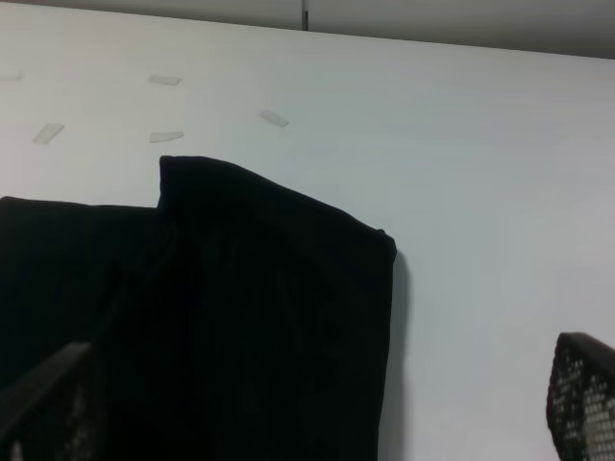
direct distance the shirt at (240, 308)–pixel (595, 195): 34 cm
the shirt at (240, 308) distance from viewpoint: 40 cm
pixel (549, 226) depth (from camera): 50 cm
dist pixel (264, 252) to pixel (550, 151): 31 cm
pixel (595, 195) distance to camera: 53 cm
closer to viewer pixel (62, 286) vs pixel (550, 151): pixel (62, 286)
